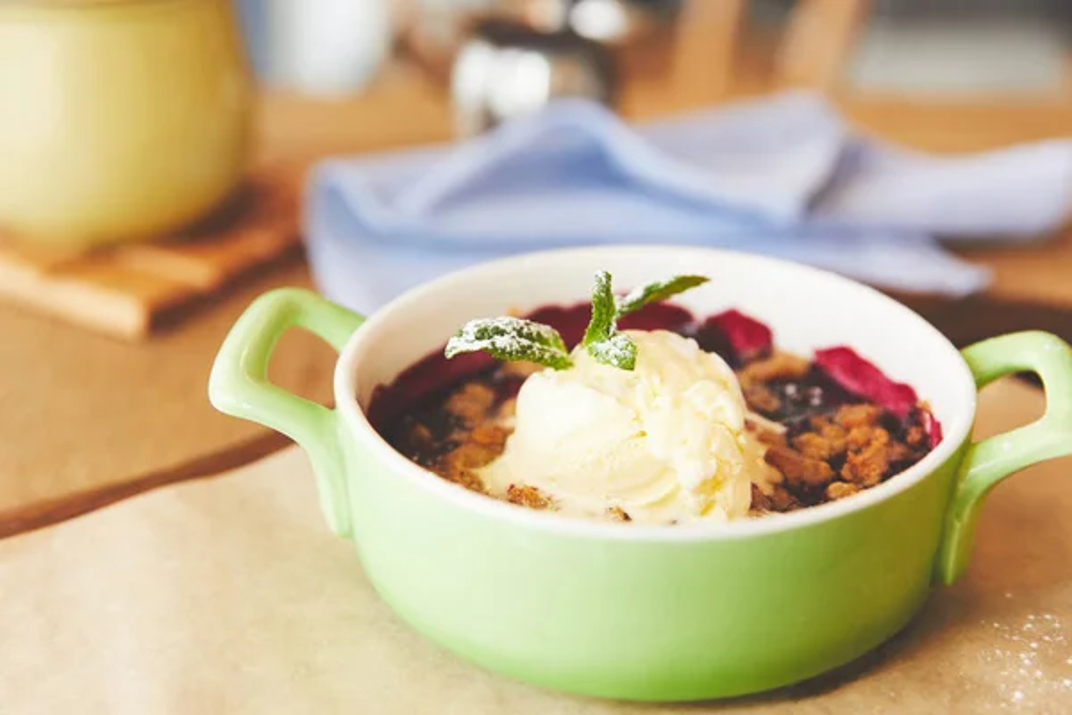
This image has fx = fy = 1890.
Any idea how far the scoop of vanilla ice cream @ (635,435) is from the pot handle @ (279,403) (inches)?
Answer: 2.8 in
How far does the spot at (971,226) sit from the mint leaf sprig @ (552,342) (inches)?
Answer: 8.6 in
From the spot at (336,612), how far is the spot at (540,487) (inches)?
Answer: 1.9 in
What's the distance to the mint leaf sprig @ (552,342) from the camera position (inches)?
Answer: 14.9 in
